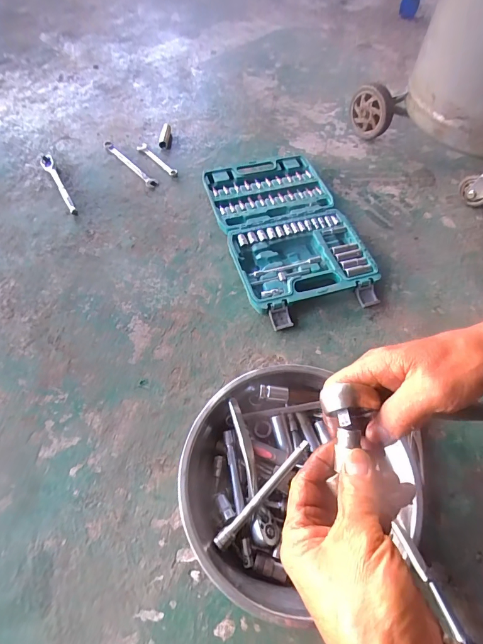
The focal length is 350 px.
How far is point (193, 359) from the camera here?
1.865 feet

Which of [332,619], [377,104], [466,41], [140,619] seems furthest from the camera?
[377,104]

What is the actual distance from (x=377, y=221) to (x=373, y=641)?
0.73 meters

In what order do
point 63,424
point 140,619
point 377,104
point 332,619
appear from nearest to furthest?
point 332,619 → point 140,619 → point 63,424 → point 377,104

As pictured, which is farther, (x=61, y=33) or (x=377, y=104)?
(x=61, y=33)

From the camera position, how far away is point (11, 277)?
0.63 m

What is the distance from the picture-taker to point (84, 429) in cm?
50.5

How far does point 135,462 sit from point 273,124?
0.84 metres

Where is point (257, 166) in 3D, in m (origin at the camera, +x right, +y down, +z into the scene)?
(0.036, -0.350, 0.793)

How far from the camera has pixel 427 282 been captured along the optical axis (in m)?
0.67

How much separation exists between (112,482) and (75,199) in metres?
0.57

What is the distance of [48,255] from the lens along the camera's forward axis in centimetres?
66.5

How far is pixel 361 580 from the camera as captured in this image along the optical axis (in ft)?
0.56

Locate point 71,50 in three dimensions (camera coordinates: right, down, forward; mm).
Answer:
(-497, -794, 1031)

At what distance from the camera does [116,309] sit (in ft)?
2.02

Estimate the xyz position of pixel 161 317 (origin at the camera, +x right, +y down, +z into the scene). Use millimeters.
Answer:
(-138, -8, 613)

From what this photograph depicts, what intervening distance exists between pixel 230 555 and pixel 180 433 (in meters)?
0.17

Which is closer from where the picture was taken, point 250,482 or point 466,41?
point 250,482

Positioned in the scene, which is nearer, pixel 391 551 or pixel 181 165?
pixel 391 551

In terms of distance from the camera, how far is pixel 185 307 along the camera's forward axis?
0.62m

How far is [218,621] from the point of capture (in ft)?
1.29

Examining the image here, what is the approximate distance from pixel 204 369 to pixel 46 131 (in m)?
0.73

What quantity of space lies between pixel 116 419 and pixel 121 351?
10.9 centimetres
